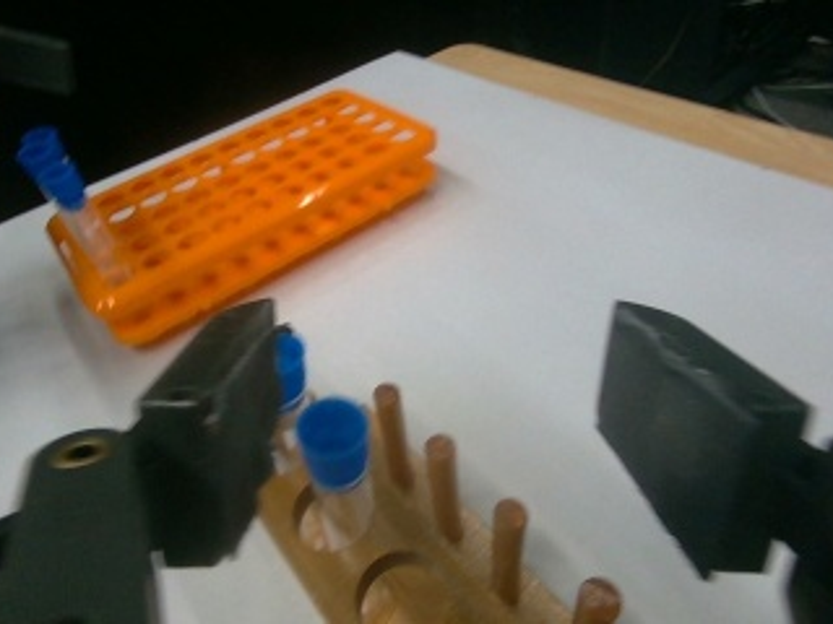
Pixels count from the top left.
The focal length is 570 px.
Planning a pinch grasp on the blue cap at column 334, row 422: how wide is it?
1.5 centimeters
